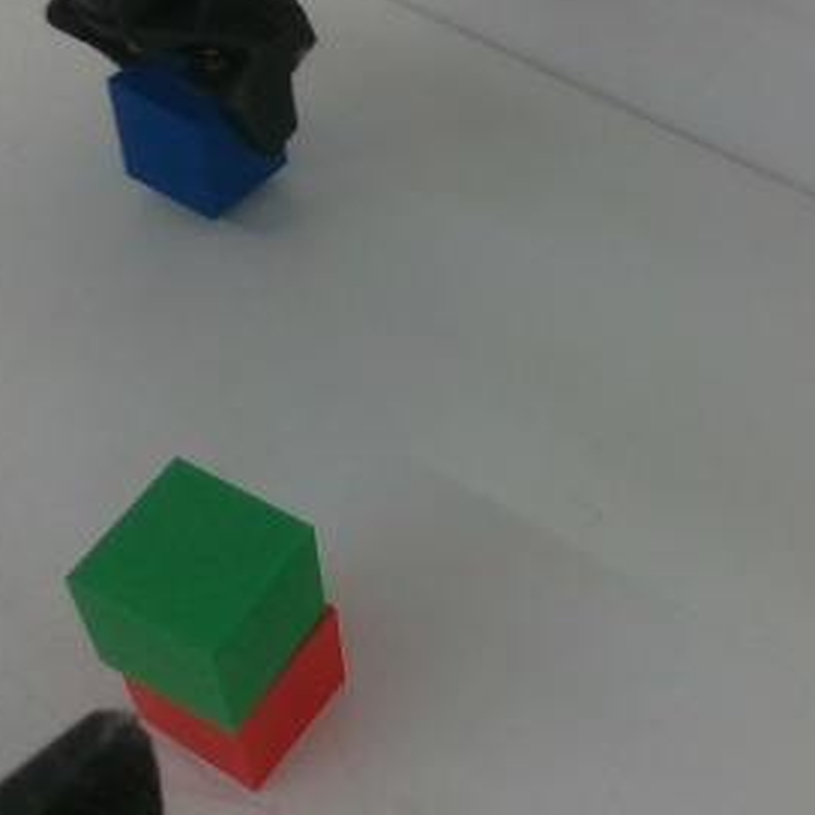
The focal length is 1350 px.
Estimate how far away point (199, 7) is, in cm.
51.1
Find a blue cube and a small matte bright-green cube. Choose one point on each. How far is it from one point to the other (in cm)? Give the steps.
Blue cube: pixel (190, 157), depth ≈ 57.4 cm
Small matte bright-green cube: pixel (196, 591), depth ≈ 38.5 cm
Offset in the image plane ≈ 17.0 cm
Depth offset = 57.4 - 38.5 = 18.9 cm
Straight-line distance = √(offset in the image plane² + depth offset²) = √(17.0² + 18.9²) = 25.4 cm
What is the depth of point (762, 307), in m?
0.594
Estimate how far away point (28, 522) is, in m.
0.510
